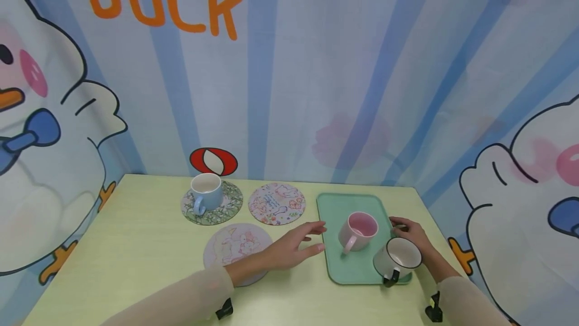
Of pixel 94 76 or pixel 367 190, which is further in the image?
pixel 367 190

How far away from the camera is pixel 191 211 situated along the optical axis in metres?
0.66

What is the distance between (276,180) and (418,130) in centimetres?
46.2

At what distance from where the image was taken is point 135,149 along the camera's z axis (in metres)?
0.68

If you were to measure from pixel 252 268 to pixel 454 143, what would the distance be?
655mm

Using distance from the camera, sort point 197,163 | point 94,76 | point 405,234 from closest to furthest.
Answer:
point 94,76 → point 405,234 → point 197,163

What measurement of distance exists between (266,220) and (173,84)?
451 millimetres

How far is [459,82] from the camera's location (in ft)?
1.88

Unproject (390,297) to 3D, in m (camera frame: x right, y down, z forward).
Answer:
(0.242, 0.358, 0.566)

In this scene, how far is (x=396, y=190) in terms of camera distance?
0.84 m

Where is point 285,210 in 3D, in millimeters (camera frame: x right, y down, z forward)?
(-14, 158, 713)

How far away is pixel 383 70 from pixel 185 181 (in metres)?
0.66

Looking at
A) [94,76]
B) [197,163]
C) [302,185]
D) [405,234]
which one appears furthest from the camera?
[302,185]

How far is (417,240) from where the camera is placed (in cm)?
60.1

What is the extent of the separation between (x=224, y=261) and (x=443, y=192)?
0.68 m

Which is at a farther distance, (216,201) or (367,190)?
(367,190)

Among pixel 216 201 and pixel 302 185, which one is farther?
pixel 302 185

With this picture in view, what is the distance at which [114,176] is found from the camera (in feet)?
2.20

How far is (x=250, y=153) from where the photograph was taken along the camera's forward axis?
0.70 meters

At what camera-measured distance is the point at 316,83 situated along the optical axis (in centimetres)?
54.9

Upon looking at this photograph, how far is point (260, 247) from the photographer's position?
0.62 m

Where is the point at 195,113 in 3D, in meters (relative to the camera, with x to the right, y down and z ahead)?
(-0.235, -0.138, 0.581)

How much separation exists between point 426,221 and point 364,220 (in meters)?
0.26
